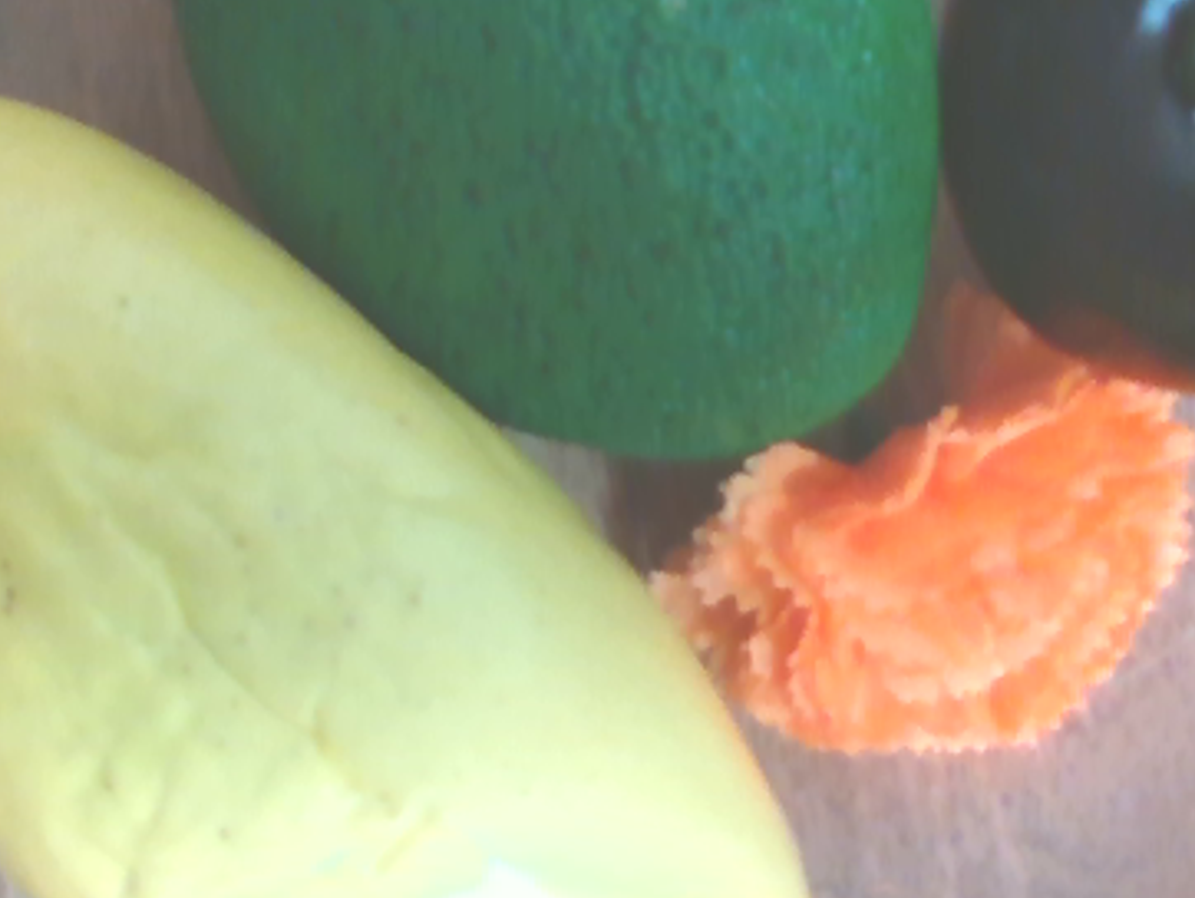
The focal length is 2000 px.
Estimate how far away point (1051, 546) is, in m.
0.20
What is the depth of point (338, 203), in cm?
18.4
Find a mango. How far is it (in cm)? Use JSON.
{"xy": [269, 665], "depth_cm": 15.9}
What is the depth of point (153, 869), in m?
0.16
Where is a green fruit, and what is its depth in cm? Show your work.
Location: (569, 77)
Edge pixels: (219, 128), (935, 128)
Size in the image = 935 - 219 = 716 px
Physical size ≈ 6.6 cm
Depth = focal length · physical size / size in the image = 2000 · 6.6 / 716 = 18.4 cm
